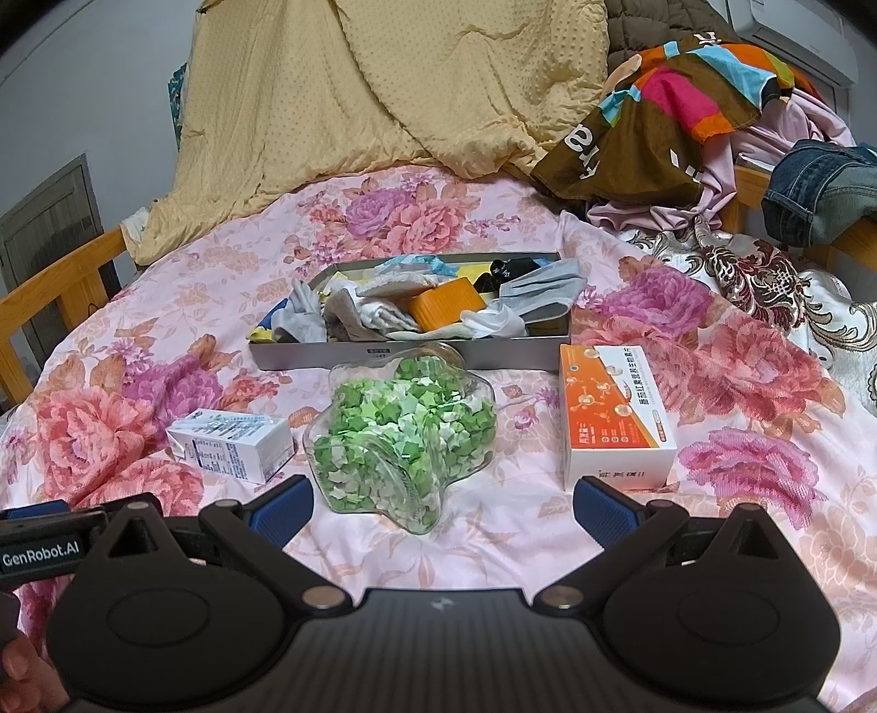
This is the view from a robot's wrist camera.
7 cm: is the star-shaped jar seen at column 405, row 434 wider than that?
yes
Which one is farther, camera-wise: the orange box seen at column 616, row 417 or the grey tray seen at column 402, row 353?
grey tray
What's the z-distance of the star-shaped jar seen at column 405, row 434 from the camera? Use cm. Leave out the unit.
27.7
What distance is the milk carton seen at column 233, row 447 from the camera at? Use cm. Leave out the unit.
28.9
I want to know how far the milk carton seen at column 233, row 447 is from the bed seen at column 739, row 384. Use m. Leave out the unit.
0.412
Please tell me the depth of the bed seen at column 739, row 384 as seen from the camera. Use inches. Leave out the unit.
10.6
